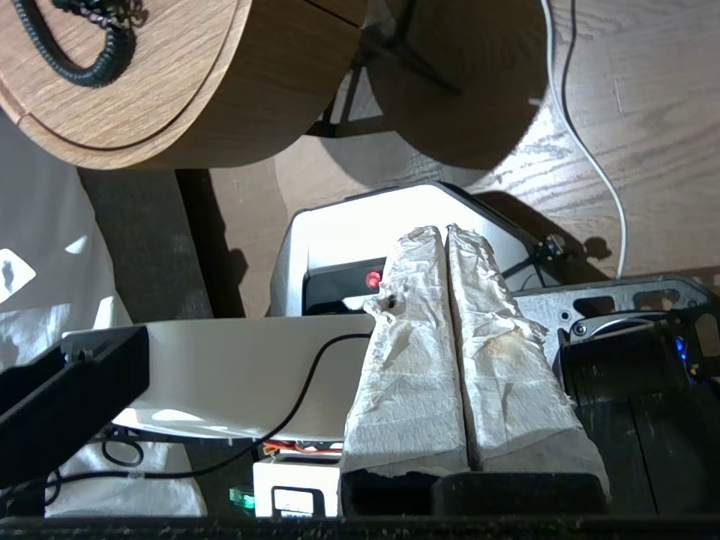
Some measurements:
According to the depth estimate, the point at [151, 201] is 108 centimeters from the camera.
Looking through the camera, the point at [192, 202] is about 127 centimeters away.
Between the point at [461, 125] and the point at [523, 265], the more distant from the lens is the point at [461, 125].
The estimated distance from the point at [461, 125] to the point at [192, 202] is 73 centimeters.
